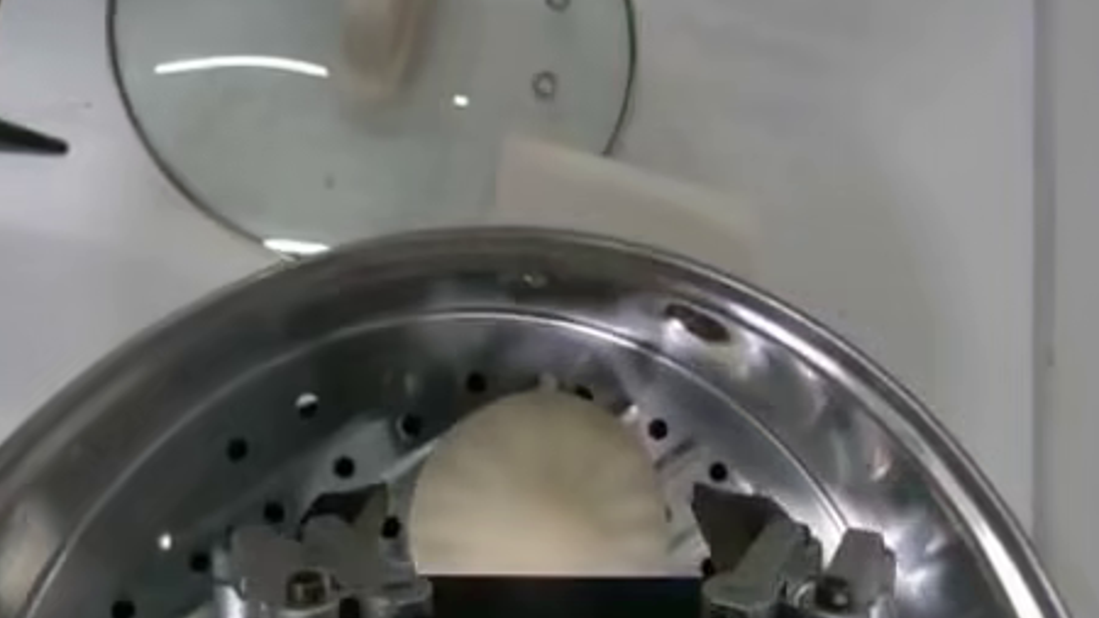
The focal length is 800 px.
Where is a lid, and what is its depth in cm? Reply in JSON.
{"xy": [318, 164], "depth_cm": 41.6}
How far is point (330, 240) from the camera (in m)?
0.409
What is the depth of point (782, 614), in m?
0.147
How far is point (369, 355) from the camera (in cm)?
26.7
